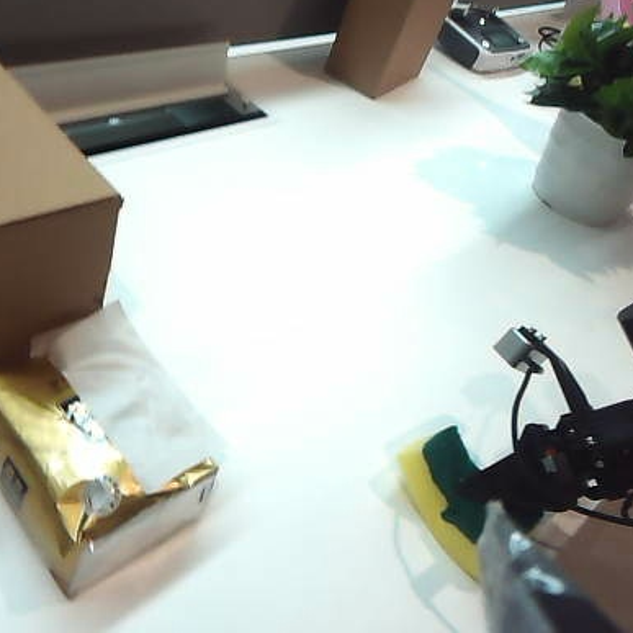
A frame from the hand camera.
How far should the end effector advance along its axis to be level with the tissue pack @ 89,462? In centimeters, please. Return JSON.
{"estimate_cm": 25.2}
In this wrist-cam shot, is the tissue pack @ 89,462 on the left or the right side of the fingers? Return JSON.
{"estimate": "left"}
